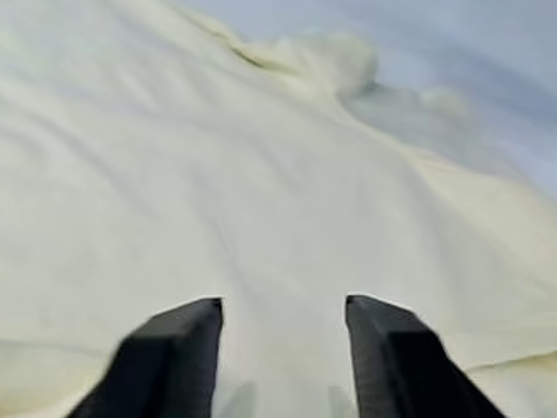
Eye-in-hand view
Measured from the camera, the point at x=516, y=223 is 258 millimeters away.
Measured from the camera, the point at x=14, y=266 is 170 millimeters away.
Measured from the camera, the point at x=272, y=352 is 165 millimeters away.
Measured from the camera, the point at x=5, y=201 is 191 millimeters away.
